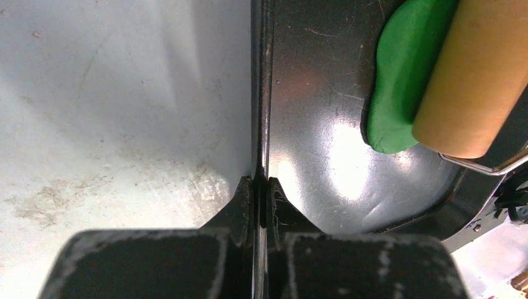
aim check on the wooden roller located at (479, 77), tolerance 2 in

no

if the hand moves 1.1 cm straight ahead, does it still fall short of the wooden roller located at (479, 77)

yes

